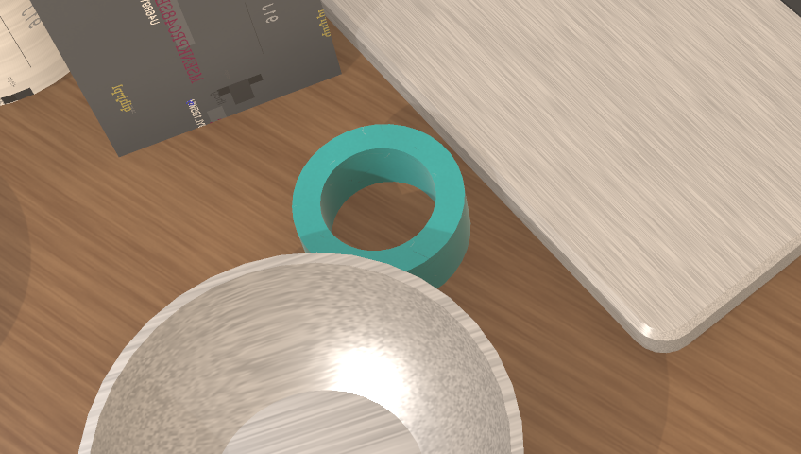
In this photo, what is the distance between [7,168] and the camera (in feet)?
1.516

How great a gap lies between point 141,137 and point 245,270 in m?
0.077

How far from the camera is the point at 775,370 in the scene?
40.2cm

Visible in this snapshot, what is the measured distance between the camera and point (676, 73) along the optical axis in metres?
0.434

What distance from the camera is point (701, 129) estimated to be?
42.4cm

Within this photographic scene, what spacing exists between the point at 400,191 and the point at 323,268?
0.053 metres

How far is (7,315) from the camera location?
1.439 feet

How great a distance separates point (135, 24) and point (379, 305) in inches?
3.94

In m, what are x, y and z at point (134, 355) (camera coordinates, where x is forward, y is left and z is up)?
(0.390, 0.068, -0.033)

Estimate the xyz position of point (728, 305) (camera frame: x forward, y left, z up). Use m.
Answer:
(0.404, -0.087, -0.021)

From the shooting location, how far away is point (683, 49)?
437 mm

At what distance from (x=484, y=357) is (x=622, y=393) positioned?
0.156 ft

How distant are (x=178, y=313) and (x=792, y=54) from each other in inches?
7.32

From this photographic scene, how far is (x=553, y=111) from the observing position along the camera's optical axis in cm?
43.3

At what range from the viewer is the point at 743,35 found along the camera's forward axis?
0.437 metres

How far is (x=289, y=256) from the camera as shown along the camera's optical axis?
1.302 ft

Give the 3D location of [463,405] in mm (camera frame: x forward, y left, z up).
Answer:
(391, -16, -45)

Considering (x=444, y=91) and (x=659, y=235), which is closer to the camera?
(x=659, y=235)

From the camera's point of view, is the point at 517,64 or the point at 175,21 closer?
the point at 175,21

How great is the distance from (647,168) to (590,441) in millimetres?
77
